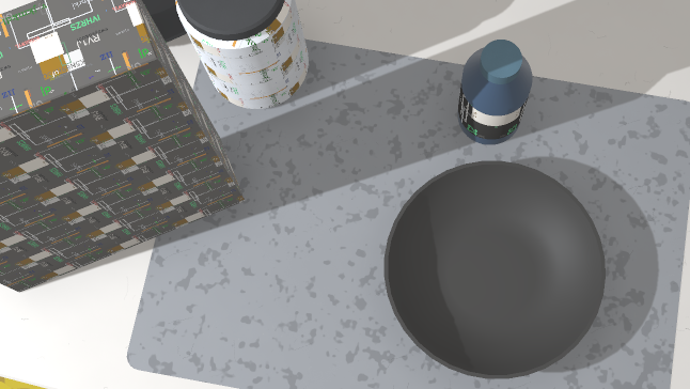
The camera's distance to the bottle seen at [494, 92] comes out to 76.0 cm.
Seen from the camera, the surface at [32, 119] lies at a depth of 57.0 cm.
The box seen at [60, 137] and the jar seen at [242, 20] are 17.8 cm apart.
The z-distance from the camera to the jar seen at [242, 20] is 72.8 cm.
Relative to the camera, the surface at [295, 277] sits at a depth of 83.6 cm.
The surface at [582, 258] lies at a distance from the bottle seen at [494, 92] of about 15.3 cm.
